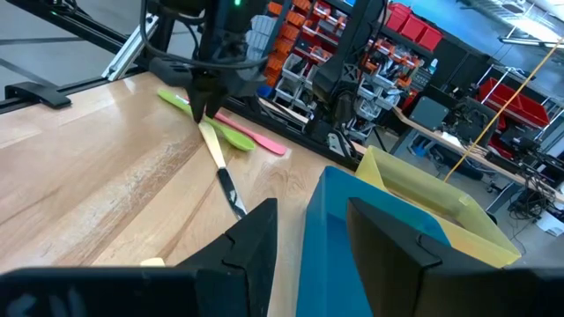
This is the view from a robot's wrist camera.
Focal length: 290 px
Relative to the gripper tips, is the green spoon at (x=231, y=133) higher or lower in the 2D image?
higher
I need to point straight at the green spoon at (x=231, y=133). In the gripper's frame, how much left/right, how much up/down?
left: 9.6 cm; down: 6.6 cm
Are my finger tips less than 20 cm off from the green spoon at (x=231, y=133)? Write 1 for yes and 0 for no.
0
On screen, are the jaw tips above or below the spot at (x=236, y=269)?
above
